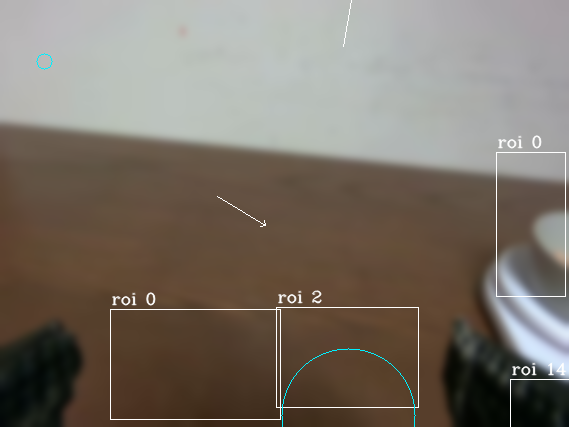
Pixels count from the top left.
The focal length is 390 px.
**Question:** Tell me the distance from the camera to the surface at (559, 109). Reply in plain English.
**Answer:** Looking through the camera, the surface at (559, 109) is about 56.1 centimeters away.

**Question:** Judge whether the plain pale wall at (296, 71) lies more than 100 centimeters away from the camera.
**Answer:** Nope

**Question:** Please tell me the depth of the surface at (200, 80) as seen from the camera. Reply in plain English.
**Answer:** The surface at (200, 80) sits 57.3 centimeters from the camera.

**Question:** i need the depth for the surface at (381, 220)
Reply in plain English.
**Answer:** The surface at (381, 220) has a depth from the camera of 46.3 centimeters.

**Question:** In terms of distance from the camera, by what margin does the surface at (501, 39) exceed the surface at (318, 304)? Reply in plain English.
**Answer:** Measured from the camera, the surface at (501, 39) sits behind the surface at (318, 304) by 18.4 centimeters.

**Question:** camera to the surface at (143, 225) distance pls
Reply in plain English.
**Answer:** The z-distance from the camera to the surface at (143, 225) is 41.1 centimeters.

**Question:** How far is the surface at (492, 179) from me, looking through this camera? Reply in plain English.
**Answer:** The distance from the camera to the surface at (492, 179) comes out to 59.1 centimeters.

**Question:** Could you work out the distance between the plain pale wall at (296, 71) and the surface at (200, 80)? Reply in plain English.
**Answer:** The straight-line distance between the plain pale wall at (296, 71) and the surface at (200, 80) is 14.6 centimeters.

